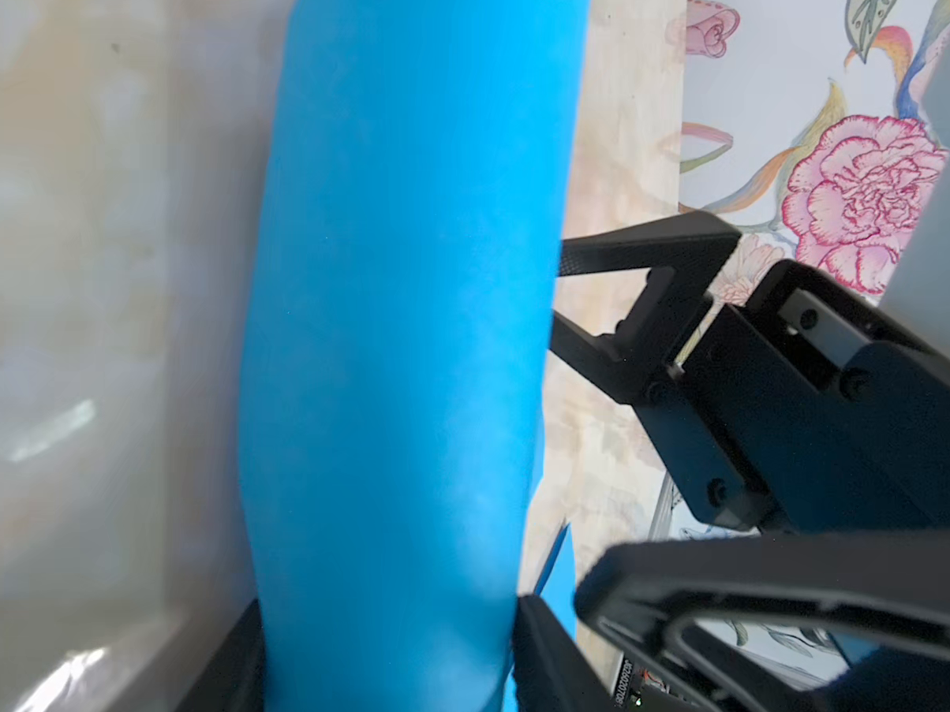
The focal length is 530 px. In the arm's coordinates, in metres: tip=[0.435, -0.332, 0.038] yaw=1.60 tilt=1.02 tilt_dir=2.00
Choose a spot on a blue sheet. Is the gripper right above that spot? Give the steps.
Blue sheet: pixel (436, 32)
Spot straight below the gripper: (403, 628)
Gap right in the picture ≈ -0.013 m (as if seen from straight overhead; perspective puts the point's pixel right of the landing spot)
Gap up in the picture ≈ 0.087 m
Picture right, in the arm's axes = (cos(yaw), sin(yaw)) = (cos(1.60), sin(1.60)) = (-0.029, 1.000)
Picture up, in the arm's axes = (-sin(yaw), cos(yaw)) = (-1.000, -0.029)
Move = gap right × picture right + gap up × picture up = -0.013 × (-0.029, 1.000) + 0.087 × (-1.000, -0.029) = (-0.087, -0.016) m
Target = tip + move = (0.435, -0.332) + (-0.087, -0.016) = (0.348, -0.348) m
Distance to move = √((-0.087)² + (-0.016)²) = 0.088 m
Lined up (within 0.02 m)? 0.088 ≥ 0.02, so no
